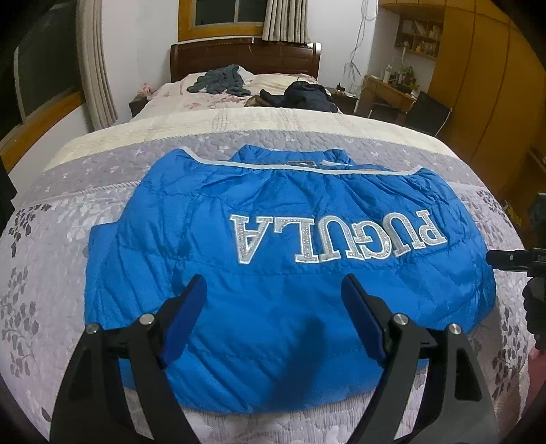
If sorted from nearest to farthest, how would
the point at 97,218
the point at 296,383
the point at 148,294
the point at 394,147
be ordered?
the point at 296,383, the point at 148,294, the point at 97,218, the point at 394,147

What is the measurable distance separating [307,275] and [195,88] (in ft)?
7.282

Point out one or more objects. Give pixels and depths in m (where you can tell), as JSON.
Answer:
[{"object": "grey quilted bedspread", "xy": [44, 273]}, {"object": "grey-blue garment", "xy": [222, 82], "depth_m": 1.714}, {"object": "small blue padded jacket", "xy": [273, 273], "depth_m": 0.172}, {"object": "wooden headboard", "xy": [246, 58], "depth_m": 1.977}]

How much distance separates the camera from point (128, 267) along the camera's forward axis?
15.4 centimetres

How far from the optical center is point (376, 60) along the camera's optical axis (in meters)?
2.088

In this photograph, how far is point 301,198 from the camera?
230 millimetres

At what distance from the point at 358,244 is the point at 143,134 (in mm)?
540

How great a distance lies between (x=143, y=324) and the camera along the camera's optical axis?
0.064 meters

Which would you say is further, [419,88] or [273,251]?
[419,88]

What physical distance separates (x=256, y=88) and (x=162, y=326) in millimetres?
2198

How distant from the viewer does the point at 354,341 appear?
0.437 feet

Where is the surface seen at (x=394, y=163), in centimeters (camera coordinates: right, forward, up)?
(27.7, 40.8, 14.3)

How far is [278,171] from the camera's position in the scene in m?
0.264

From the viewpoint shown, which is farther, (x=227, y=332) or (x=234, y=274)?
(x=234, y=274)

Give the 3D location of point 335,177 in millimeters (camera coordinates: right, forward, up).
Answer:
(80, 261, 63)

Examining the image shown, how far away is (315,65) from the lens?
2.101m

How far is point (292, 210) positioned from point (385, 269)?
0.364 ft

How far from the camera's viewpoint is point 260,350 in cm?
12.9
